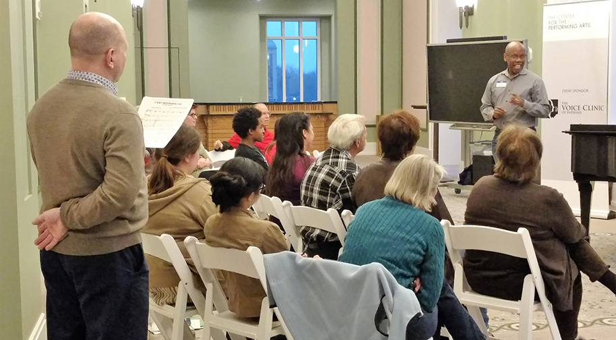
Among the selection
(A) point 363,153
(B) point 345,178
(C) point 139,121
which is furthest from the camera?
(A) point 363,153

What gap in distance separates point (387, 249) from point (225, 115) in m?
10.7

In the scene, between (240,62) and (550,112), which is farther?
(240,62)

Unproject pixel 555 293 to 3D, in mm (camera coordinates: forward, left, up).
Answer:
(2756, -1002, -502)

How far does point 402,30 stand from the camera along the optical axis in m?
12.5

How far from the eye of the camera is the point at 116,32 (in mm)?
2012

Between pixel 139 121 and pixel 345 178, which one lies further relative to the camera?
pixel 345 178

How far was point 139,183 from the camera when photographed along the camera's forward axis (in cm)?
199

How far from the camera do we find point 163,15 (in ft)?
39.6

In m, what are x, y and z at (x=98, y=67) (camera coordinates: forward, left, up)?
(2.02, 0.62, 0.30)

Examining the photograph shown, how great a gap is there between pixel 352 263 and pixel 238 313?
1.61 feet

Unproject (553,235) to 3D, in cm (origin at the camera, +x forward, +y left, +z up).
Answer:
(280, -101, -27)

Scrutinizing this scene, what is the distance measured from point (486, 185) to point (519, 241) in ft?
1.28

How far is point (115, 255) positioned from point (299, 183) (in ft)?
5.80

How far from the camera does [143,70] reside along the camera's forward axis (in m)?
12.0

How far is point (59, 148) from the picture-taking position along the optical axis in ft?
6.47

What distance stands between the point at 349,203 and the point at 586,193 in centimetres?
234

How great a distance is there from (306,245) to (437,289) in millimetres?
1011

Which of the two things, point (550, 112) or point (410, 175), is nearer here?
point (410, 175)

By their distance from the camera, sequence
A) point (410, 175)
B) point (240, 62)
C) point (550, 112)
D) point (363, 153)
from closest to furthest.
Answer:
point (410, 175), point (550, 112), point (363, 153), point (240, 62)

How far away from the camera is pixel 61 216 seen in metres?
1.98

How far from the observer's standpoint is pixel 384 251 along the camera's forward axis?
2.36m

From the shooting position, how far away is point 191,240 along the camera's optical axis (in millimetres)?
2537
